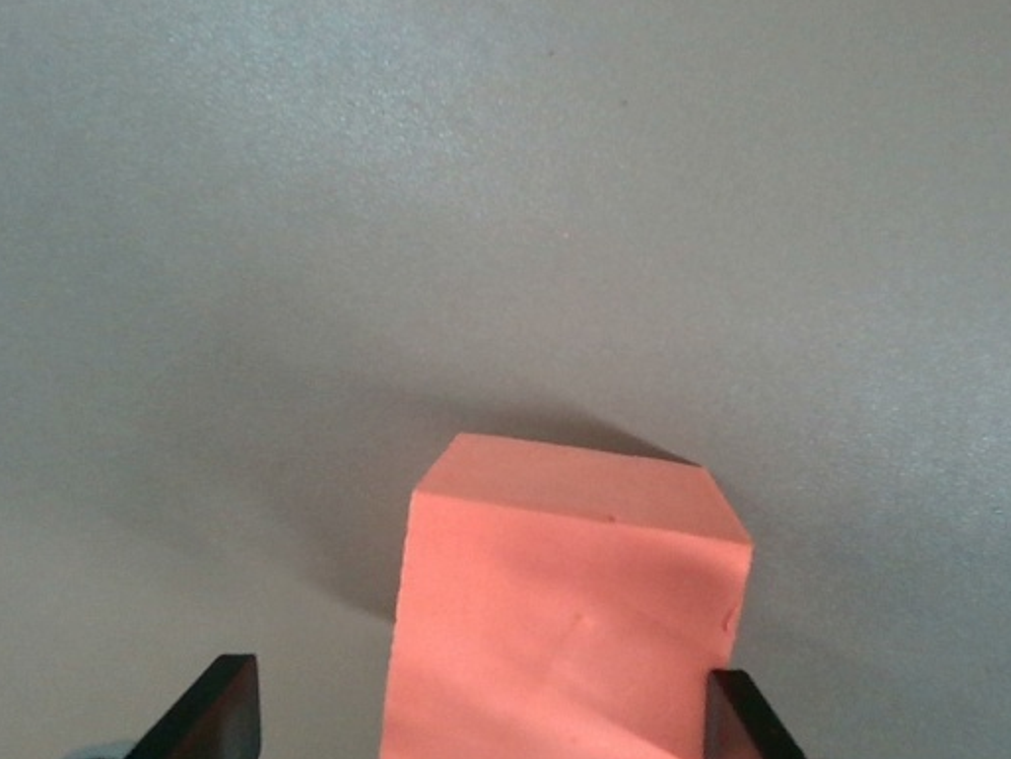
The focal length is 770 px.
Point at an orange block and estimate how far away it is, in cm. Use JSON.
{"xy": [572, 590], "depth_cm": 14.1}
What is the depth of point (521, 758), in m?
0.146
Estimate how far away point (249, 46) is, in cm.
18.3
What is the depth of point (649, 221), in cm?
18.3
